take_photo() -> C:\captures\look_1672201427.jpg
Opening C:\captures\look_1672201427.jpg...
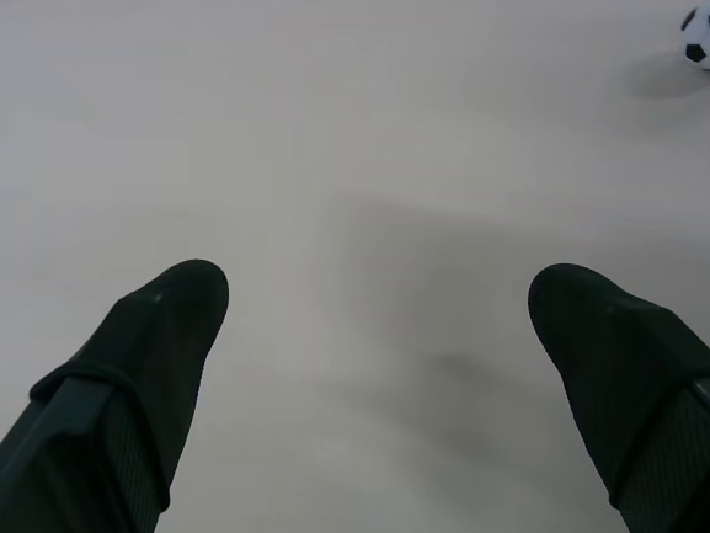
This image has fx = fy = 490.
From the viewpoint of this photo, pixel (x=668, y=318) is 2.9 inches away.
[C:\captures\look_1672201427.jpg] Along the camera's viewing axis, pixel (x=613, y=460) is 2.9 inches out.
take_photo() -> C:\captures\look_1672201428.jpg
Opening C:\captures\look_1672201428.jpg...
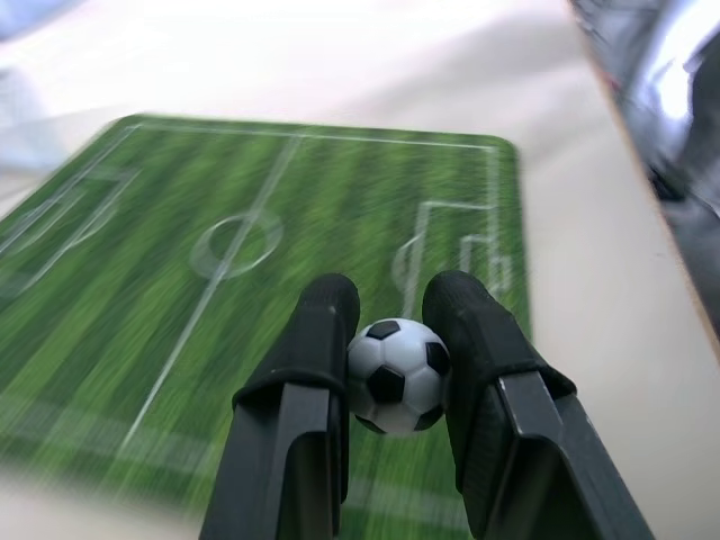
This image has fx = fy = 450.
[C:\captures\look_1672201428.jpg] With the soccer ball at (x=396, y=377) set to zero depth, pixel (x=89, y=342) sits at 3.3 inches.
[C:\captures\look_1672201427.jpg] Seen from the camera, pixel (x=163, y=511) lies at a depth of 2.8 inches.
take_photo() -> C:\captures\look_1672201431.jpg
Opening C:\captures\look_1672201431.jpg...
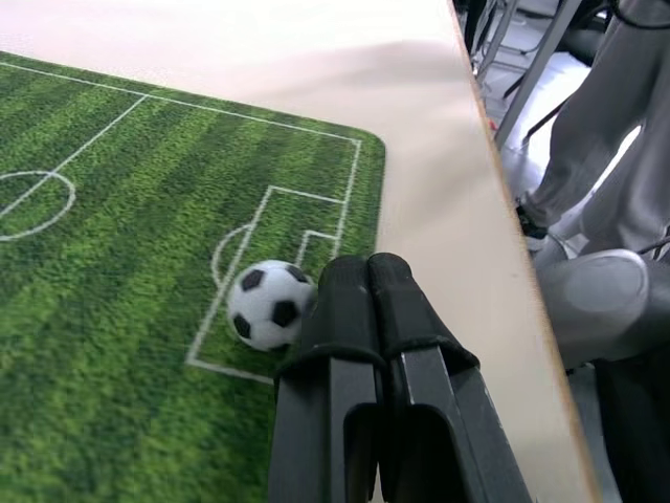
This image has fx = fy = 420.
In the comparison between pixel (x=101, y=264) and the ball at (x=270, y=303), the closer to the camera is the ball at (x=270, y=303).
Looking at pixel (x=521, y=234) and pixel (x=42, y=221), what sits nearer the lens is pixel (x=42, y=221).
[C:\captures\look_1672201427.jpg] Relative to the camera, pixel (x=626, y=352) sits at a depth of 2.9 inches.
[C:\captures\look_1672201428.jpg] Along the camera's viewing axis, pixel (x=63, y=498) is 4.9 inches out.
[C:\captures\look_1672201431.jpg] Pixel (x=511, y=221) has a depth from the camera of 6.4 inches.
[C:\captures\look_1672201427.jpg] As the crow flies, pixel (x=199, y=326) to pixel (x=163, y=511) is 1.2 inches.
